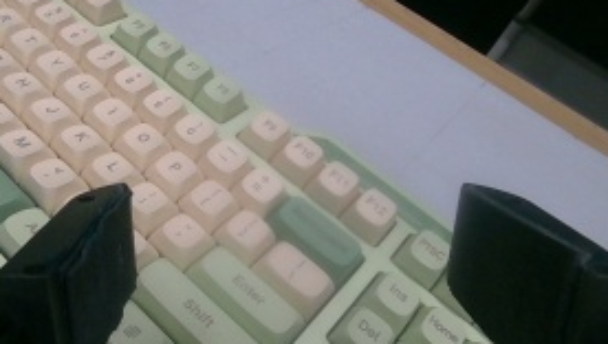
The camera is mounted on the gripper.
nearer the camera? point x=214, y=115 or point x=331, y=1 Point x=214, y=115, by the look of it.
Depth to point x=236, y=285, please. 15.7 cm.
Does point x=333, y=18 appear deeper in the image than point x=38, y=281? Yes
nearer the camera? point x=113, y=223 or point x=9, y=197 Point x=113, y=223 is closer to the camera.
need distance point x=214, y=115 to point x=38, y=281 15.8 cm or so.
